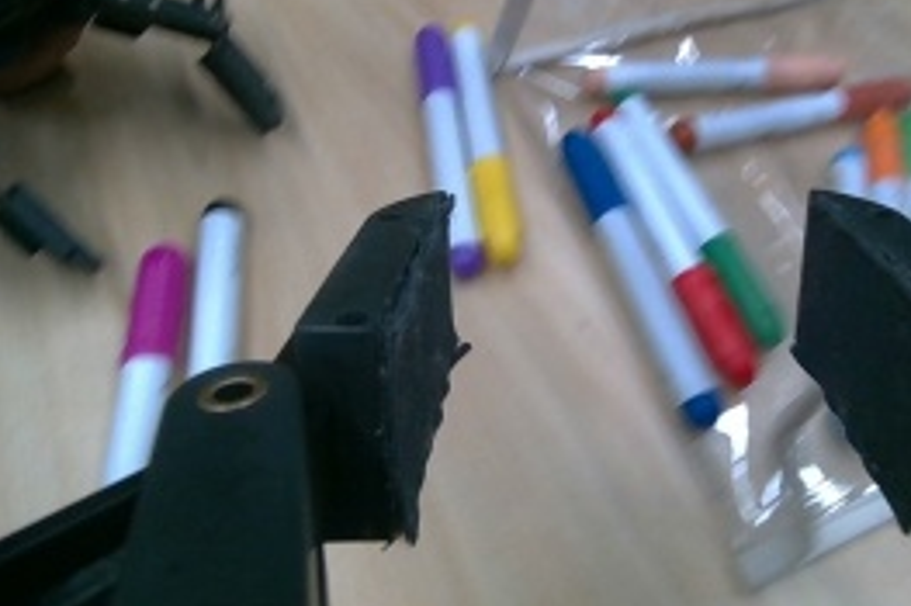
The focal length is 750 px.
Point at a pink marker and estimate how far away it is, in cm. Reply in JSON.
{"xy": [157, 299], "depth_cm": 25.6}
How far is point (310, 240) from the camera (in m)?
0.296
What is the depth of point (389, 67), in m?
0.357
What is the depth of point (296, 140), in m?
0.325
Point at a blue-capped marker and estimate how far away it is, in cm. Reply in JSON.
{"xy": [673, 348], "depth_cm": 27.1}
